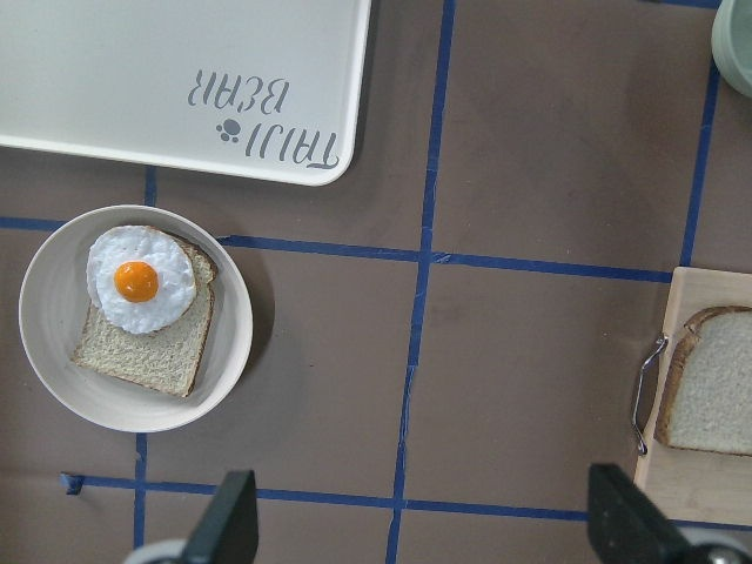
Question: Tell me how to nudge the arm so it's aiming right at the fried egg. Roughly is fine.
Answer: Left by 21 centimeters, then up by 3 centimeters

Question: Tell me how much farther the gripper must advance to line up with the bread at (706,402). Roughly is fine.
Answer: About 32 centimeters

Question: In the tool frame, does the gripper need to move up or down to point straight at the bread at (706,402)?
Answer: Down

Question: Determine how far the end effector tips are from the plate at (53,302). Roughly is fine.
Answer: About 44 centimeters

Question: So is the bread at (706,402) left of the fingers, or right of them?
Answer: Right

